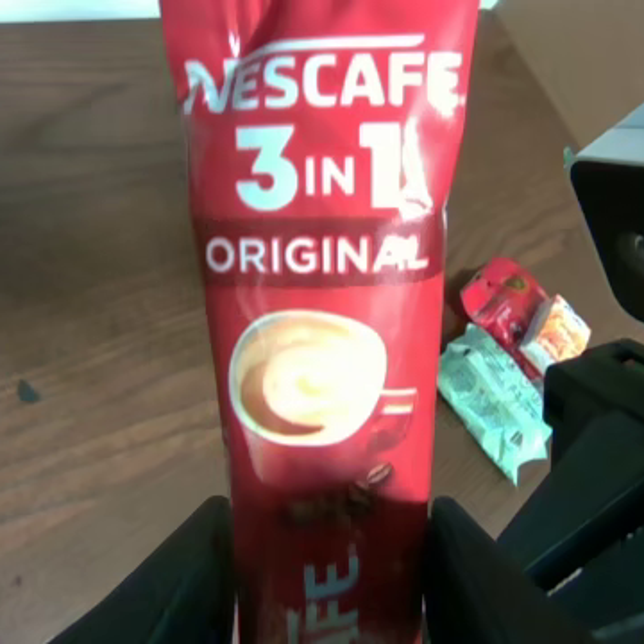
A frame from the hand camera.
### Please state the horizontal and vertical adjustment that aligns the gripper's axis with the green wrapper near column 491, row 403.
Right by 14.2 cm; down by 20.9 cm.

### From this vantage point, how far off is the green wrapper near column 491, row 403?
49.7 cm.

